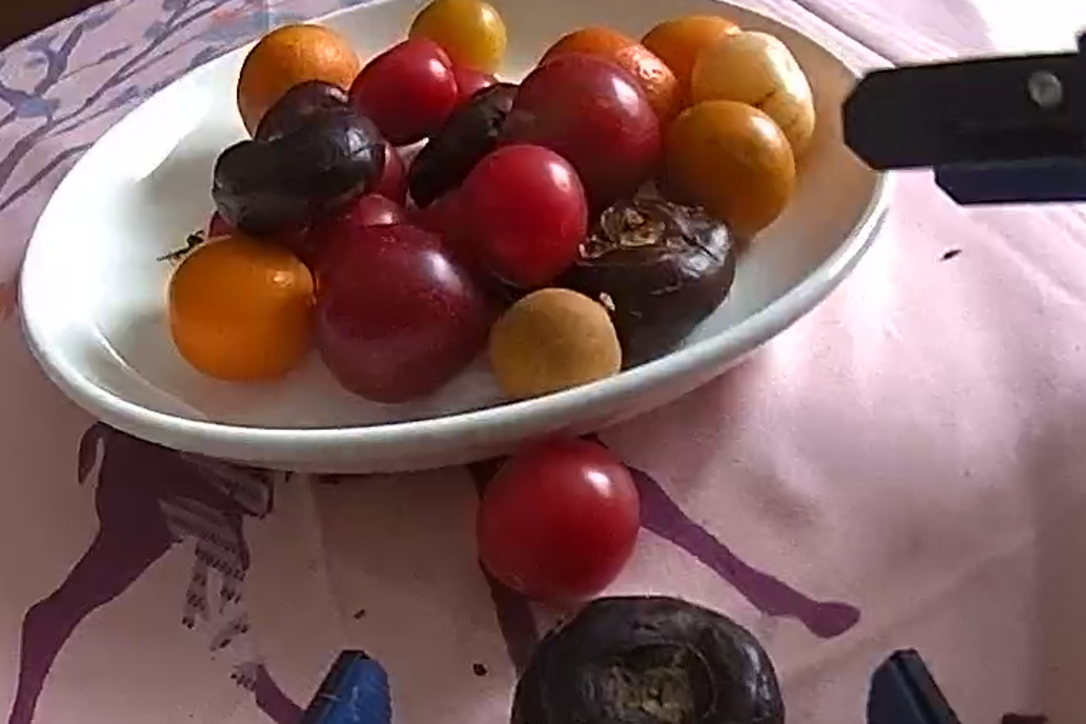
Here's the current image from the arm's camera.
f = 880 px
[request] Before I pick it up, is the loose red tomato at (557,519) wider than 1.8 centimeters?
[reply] yes
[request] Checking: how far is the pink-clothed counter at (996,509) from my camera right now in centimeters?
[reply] roughly 17.6 centimeters
